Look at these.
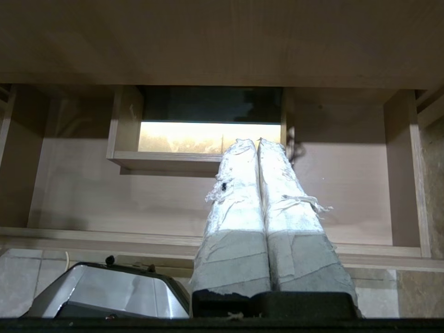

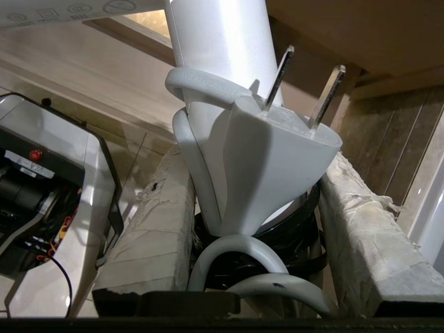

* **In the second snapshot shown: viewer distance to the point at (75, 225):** 802mm.
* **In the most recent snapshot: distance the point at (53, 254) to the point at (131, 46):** 590mm.
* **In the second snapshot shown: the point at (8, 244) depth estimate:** 799mm.
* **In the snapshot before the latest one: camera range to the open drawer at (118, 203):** 755mm.
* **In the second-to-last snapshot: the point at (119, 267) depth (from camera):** 766mm.
